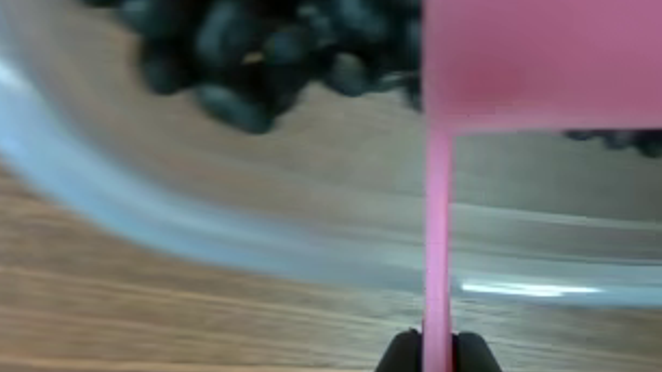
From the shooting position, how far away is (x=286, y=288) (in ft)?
0.643

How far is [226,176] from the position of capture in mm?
173

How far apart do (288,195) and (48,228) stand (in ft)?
0.180

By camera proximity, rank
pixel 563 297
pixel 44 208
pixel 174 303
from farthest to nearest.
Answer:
pixel 563 297, pixel 174 303, pixel 44 208

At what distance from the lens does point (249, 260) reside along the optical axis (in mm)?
189

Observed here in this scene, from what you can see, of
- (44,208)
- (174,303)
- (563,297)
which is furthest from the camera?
(563,297)

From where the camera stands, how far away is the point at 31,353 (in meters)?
0.197

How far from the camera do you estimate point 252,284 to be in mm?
194

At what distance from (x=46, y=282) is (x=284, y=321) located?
6.0 centimetres

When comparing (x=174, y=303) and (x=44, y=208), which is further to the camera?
(x=174, y=303)

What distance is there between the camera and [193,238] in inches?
7.18

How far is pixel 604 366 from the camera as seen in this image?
0.237 meters

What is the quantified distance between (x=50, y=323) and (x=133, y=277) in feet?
0.079

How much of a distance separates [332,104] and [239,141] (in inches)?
0.91

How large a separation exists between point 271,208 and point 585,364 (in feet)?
0.417

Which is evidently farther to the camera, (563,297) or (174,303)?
(563,297)

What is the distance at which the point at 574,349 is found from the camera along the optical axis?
22.9 cm

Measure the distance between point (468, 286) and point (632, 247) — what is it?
5.2 centimetres

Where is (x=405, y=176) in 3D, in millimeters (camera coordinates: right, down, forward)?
(19, -3, 179)

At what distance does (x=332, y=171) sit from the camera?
0.577ft

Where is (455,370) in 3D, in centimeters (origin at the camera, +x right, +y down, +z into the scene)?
(1.4, 2.1, 8.1)

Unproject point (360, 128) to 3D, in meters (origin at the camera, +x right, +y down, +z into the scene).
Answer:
(0.007, -0.014, 0.169)
